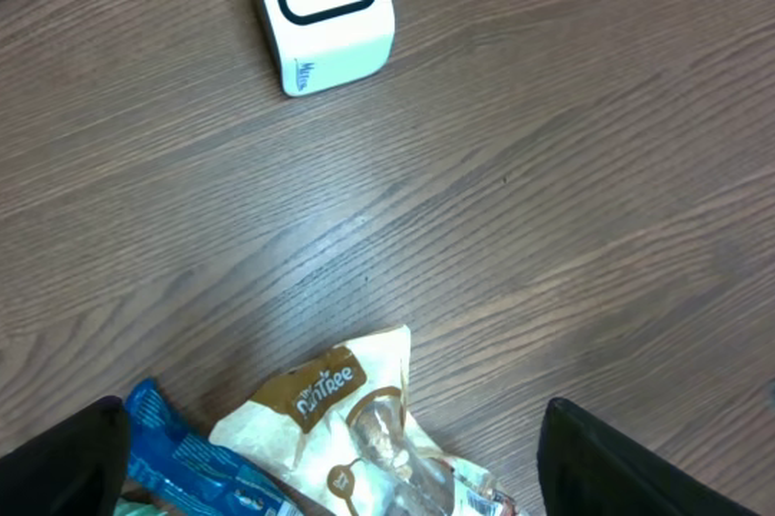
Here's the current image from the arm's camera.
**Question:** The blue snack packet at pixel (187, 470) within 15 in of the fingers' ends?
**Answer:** yes

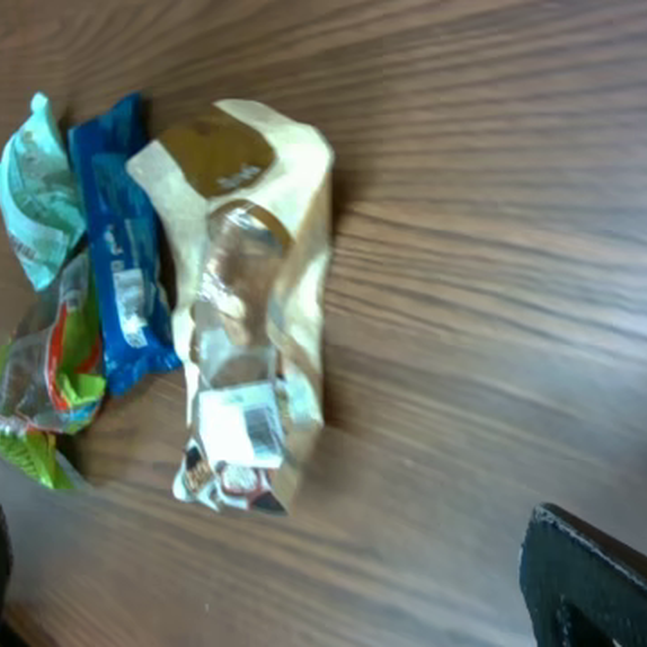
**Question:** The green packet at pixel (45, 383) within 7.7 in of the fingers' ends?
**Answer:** no

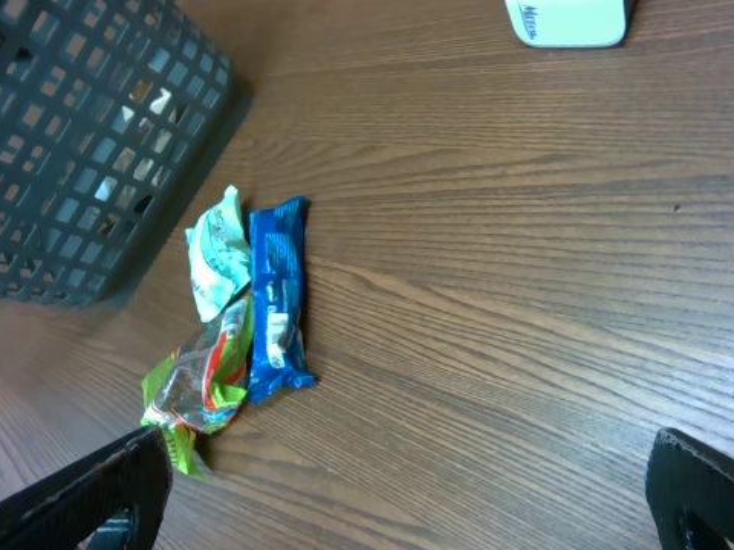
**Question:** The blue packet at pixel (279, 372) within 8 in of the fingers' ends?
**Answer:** no

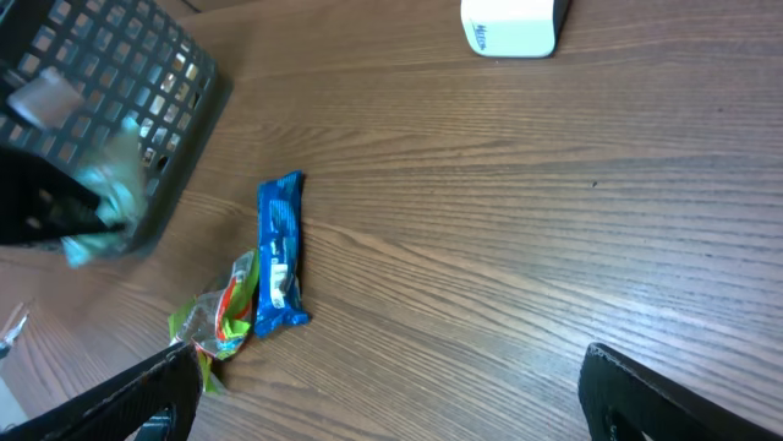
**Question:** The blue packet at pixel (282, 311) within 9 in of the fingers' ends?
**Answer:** no

